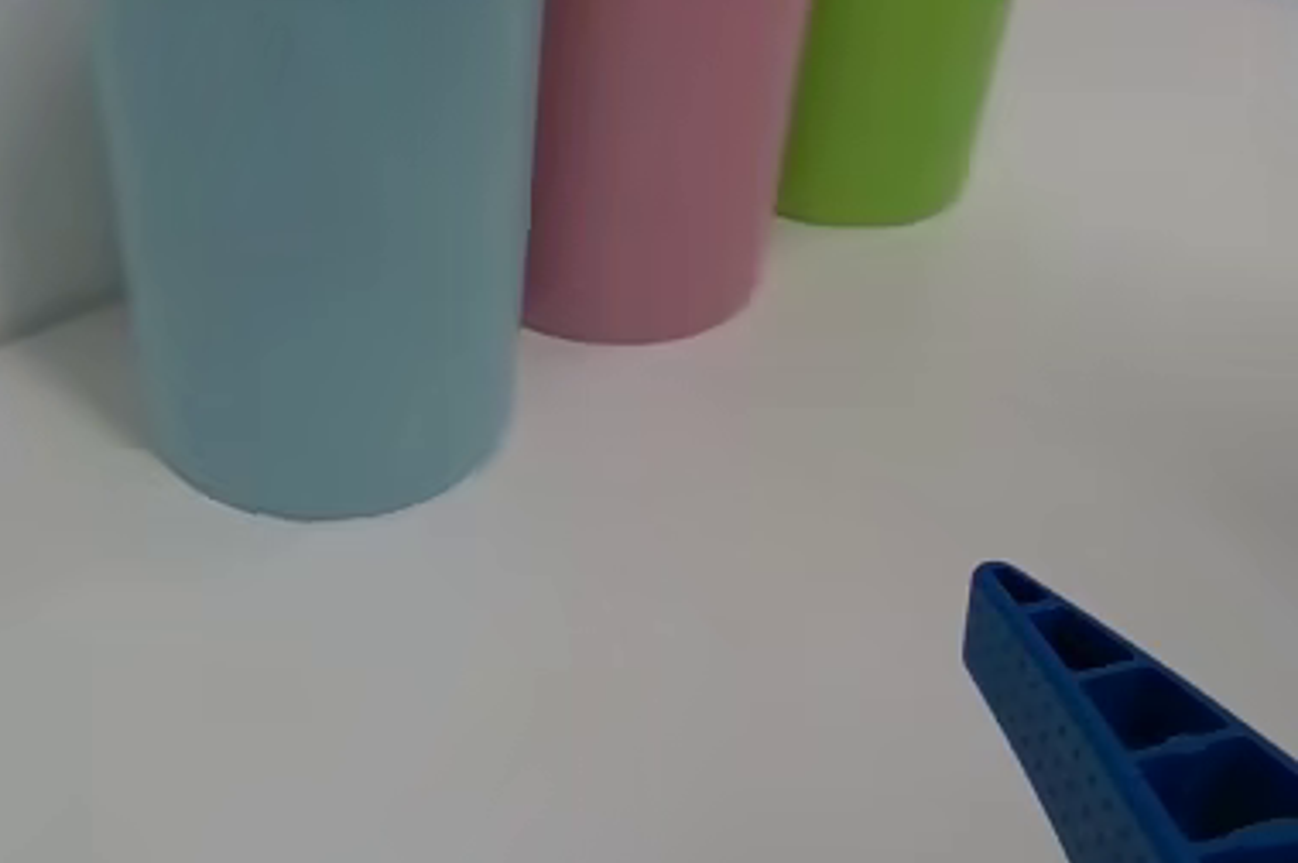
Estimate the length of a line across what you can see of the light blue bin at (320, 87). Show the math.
Physical size ≈ 14.2 cm
Edges: (111, 160), (529, 160)
Size in the image = 529 - 111 = 418 px
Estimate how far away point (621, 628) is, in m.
0.457
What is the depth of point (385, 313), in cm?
45.5
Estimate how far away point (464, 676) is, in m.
0.440
